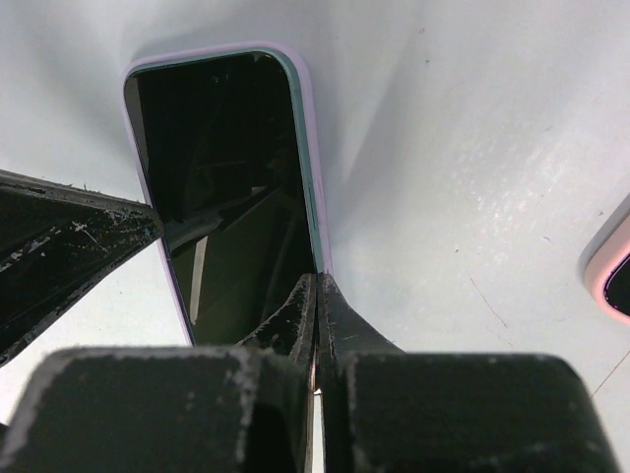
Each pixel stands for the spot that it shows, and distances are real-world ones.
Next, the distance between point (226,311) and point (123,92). ~100 mm
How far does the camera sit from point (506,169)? Maybe 138 mm.
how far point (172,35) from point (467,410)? ~164 mm
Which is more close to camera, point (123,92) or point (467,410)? Point (467,410) is the nearer one.
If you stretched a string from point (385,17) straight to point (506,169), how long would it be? About 68 mm apart.
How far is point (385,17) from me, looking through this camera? 129 mm, roughly.
